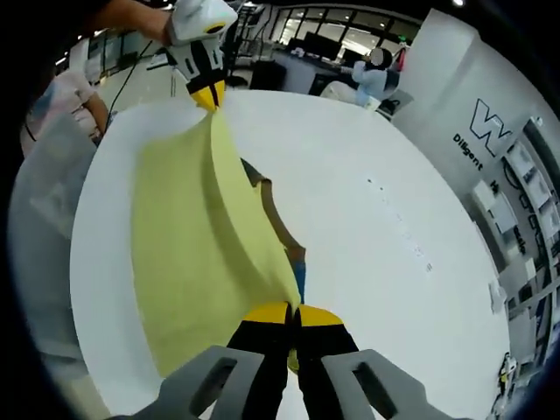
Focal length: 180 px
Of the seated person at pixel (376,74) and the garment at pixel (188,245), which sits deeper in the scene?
The seated person
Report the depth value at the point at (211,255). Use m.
0.19 metres
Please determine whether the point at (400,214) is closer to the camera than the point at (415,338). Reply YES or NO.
NO
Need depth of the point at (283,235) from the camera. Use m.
0.24 metres
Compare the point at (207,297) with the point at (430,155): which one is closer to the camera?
The point at (207,297)
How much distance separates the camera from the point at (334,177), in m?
0.35 metres
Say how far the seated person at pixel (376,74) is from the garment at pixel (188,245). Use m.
2.11 metres
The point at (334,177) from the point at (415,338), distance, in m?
0.33 metres
